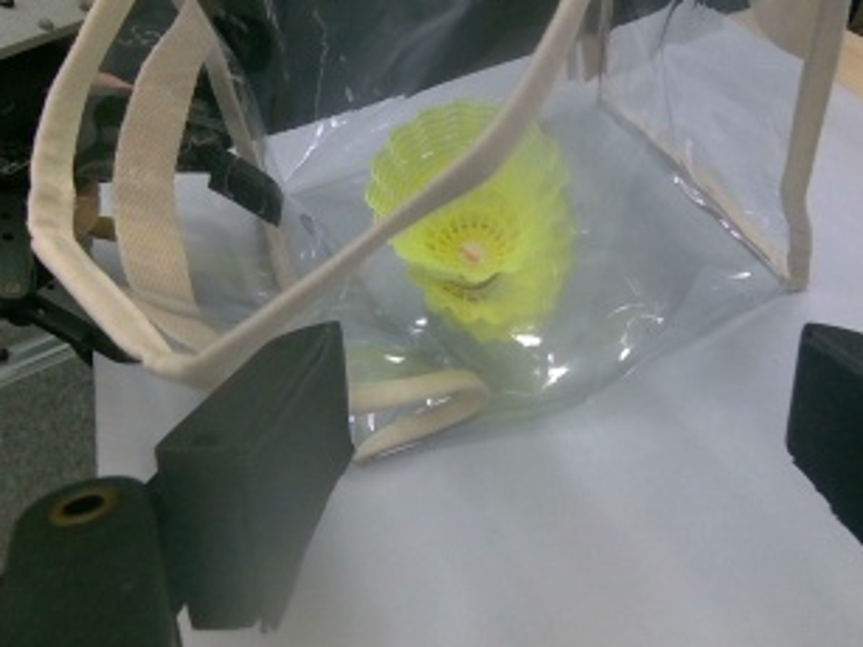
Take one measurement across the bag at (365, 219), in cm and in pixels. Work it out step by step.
Real size ≈ 27.6 cm
Edge pixels: (29, 219), (805, 219)
Size in the image = 805 − 29 = 776 px
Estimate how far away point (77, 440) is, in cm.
118.6
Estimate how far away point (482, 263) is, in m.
0.226
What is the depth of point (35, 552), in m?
0.055
